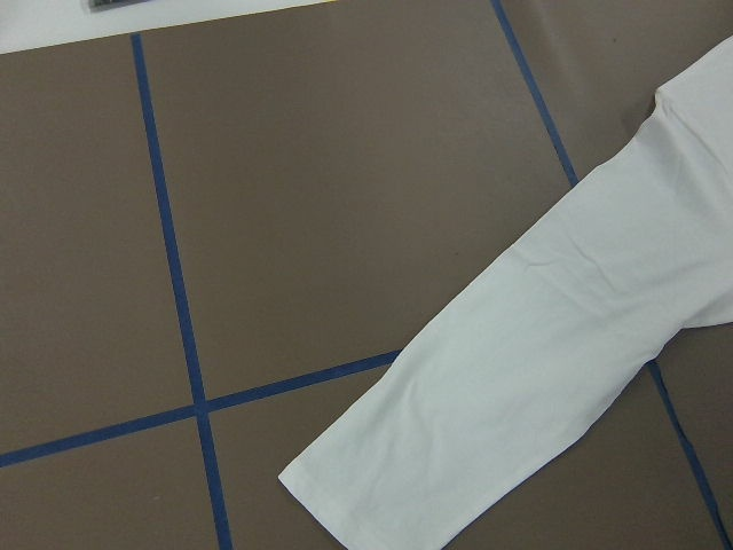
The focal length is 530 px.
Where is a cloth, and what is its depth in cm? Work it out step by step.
Position in the image: (507, 377)
Opposite edges: (500, 255), (627, 381)
Apparent size = √((627 - 500)² + (381 - 255)²) = 179 px
Actual size ≈ 15.8 cm
Distance from the camera = focal length × actual size / apparent size = 530 × 15.8 / 179 = 46.8 cm
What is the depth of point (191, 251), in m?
0.490
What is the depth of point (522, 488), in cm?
44.8
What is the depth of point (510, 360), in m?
0.479
